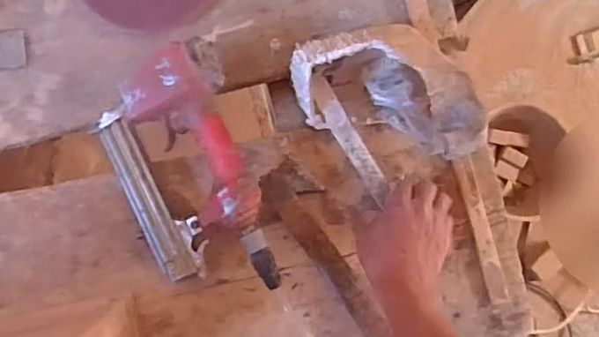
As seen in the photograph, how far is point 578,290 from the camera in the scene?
138.2cm

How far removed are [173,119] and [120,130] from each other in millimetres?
72

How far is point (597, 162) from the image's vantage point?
153.4 centimetres

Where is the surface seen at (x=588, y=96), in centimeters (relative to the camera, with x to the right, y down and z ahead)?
(77.8, -19.3, 154.8)

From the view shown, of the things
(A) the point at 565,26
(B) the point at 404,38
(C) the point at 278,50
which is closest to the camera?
(B) the point at 404,38

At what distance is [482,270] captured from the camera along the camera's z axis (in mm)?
696

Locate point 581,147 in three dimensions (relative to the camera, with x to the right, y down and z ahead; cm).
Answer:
(77.1, -5.7, 157.3)

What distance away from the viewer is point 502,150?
1421mm

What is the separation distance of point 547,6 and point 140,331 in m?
1.309

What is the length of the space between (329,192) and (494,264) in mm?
215

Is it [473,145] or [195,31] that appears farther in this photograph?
[195,31]

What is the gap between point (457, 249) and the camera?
2.321 ft

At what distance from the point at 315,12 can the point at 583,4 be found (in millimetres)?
1071

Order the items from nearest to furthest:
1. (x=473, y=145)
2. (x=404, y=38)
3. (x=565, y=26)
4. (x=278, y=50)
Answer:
1. (x=473, y=145)
2. (x=404, y=38)
3. (x=278, y=50)
4. (x=565, y=26)

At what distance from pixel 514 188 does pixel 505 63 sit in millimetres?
326

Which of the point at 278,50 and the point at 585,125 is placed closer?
the point at 278,50

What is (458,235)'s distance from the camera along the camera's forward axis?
2.322 feet

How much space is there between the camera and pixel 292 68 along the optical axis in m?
0.679

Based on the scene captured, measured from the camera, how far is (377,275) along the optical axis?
0.602m

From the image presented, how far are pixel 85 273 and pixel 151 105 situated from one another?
20.8 centimetres

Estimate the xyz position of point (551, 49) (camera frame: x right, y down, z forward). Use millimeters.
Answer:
(658, -309, 1501)

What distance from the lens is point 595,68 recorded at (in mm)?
1514
